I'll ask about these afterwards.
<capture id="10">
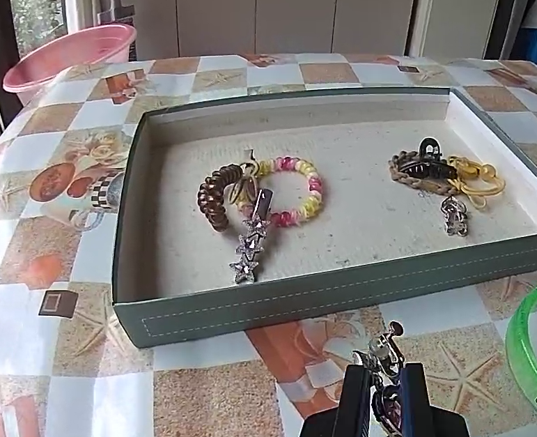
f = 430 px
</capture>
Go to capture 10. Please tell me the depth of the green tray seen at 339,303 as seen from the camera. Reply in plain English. The depth is 22.2 centimeters.
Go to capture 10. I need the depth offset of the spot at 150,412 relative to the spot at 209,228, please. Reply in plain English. Just about -9.4 centimeters.
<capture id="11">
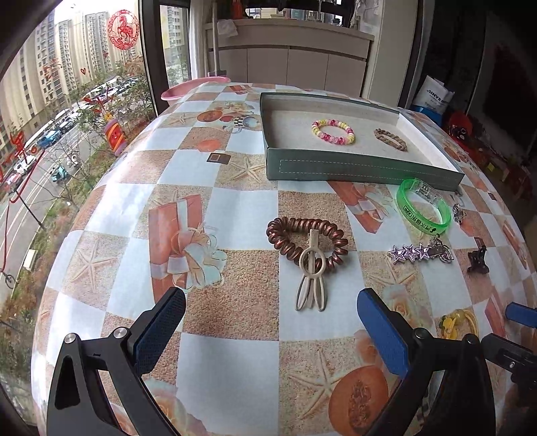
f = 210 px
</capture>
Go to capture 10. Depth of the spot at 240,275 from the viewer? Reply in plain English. Somewhere near 24.6 centimeters.
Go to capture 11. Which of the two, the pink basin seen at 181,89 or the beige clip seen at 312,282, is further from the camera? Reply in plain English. The pink basin is deeper.
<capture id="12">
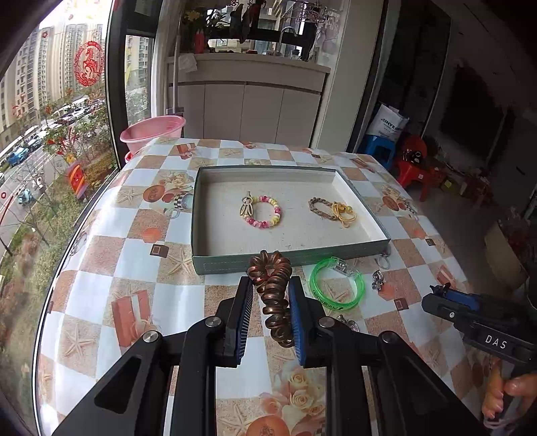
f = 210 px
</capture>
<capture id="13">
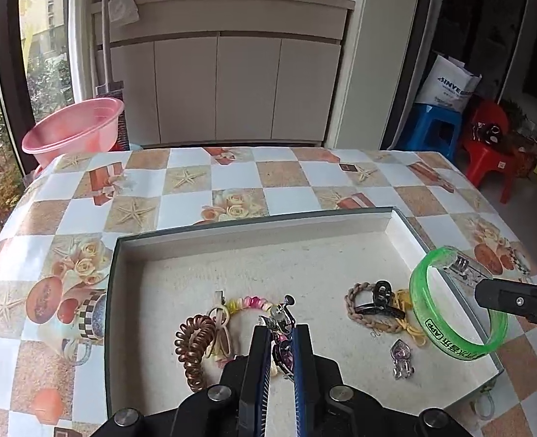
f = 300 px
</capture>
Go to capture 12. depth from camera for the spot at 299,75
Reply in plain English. I'd say 117.5 centimeters.
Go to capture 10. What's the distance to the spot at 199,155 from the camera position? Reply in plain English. It's roughly 35.5 centimeters from the lens.
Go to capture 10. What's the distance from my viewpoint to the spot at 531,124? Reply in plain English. The depth is 40.0 centimeters.
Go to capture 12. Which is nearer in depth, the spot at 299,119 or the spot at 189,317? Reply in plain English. The spot at 189,317 is closer.
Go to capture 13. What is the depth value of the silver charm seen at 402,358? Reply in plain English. Approximately 20.6 centimeters.
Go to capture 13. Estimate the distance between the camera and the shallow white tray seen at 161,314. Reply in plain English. Looks like 23.2 centimeters.
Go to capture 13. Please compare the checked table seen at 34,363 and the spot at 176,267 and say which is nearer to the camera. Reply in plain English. I'd say the checked table seen at 34,363.
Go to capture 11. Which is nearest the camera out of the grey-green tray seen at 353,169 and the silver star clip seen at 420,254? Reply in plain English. The silver star clip, by the look of it.
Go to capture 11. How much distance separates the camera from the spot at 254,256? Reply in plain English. Depth: 15.0 centimeters.
